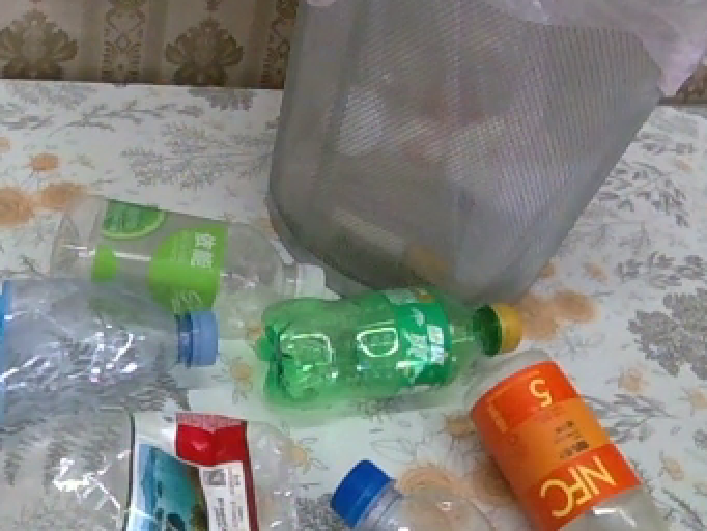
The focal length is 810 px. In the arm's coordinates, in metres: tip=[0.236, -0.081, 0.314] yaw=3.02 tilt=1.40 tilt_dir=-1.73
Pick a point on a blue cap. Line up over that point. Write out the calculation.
Blue cap: pixel (365, 482)
Spot straight below the gripper: below the image
Gap right in the image ≈ 0.084 m
Gap up in the image ≈ 0.167 m
Image right, in the arm's axes = (cos(yaw), sin(yaw)) = (cos(3.02), sin(3.02)) = (-0.993, 0.121)
Image up, in the arm's axes = (-sin(yaw), cos(yaw)) = (-0.121, -0.993)
Move = gap right × image right + gap up × image up = 0.084 × (-0.993, 0.121) + 0.167 × (-0.121, -0.993) = (-0.104, -0.156) m
New position = tip + move = (0.236, -0.081) + (-0.104, -0.156) = (0.132, -0.237) m
Distance to move = √((-0.104)² + (-0.156)²) = 0.187 m
Lined up already (within 0.02 m)? 0.187 ≥ 0.02, so no
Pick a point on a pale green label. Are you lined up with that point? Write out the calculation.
Pale green label: pixel (168, 254)
Spot straight below the gripper: below the image
Gap right in the image ≈ -0.026 m
Gap up in the image ≈ 0.289 m
Image right, in the arm's axes = (cos(yaw), sin(yaw)) = (cos(3.02), sin(3.02)) = (-0.993, 0.121)
Image up, in the arm's axes = (-sin(yaw), cos(yaw)) = (-0.121, -0.993)
Move = gap right × image right + gap up × image up = -0.026 × (-0.993, 0.121) + 0.289 × (-0.121, -0.993) = (-0.009, -0.290) m
New position = tip + move = (0.236, -0.081) + (-0.009, -0.290) = (0.227, -0.371) m
Distance to move = √((-0.009)² + (-0.290)²) = 0.290 m
Lined up (within 0.02 m)? 0.290 ≥ 0.02, so no
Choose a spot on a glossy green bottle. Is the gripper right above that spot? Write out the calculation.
Glossy green bottle: pixel (376, 347)
Spot straight below the gripper: below the image
Gap right in the image ≈ 0.094 m
Gap up in the image ≈ 0.247 m
Image right, in the arm's axes = (cos(yaw), sin(yaw)) = (cos(3.02), sin(3.02)) = (-0.993, 0.121)
Image up, in the arm's axes = (-sin(yaw), cos(yaw)) = (-0.121, -0.993)
Move = gap right × image right + gap up × image up = 0.094 × (-0.993, 0.121) + 0.247 × (-0.121, -0.993) = (-0.123, -0.234) m
New position = tip + move = (0.236, -0.081) + (-0.123, -0.234) = (0.113, -0.315) m
Distance to move = √((-0.123)² + (-0.234)²) = 0.264 m
Lined up (within 0.02 m)? 0.264 ≥ 0.02, so no
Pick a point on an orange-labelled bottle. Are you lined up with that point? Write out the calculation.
Orange-labelled bottle: pixel (583, 498)
Spot straight below the gripper: below the image
Gap right in the image ≈ 0.194 m
Gap up in the image ≈ 0.168 m
Image right, in the arm's axes = (cos(yaw), sin(yaw)) = (cos(3.02), sin(3.02)) = (-0.993, 0.121)
Image up, in the arm's axes = (-sin(yaw), cos(yaw)) = (-0.121, -0.993)
Move = gap right × image right + gap up × image up = 0.194 × (-0.993, 0.121) + 0.168 × (-0.121, -0.993) = (-0.213, -0.143) m
New position = tip + move = (0.236, -0.081) + (-0.213, -0.143) = (0.023, -0.224) m
Distance to move = √((-0.213)² + (-0.143)²) = 0.257 m
Lined up (within 0.02 m)? 0.257 ≥ 0.02, so no
